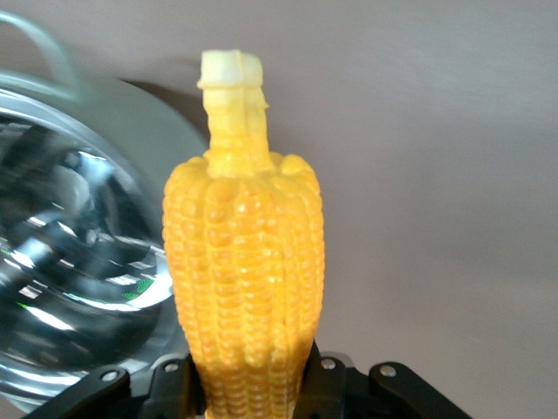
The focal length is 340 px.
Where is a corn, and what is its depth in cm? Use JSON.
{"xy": [242, 218], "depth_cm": 9.1}
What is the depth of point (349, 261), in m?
0.349
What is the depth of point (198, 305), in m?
0.102
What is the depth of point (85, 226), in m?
0.298
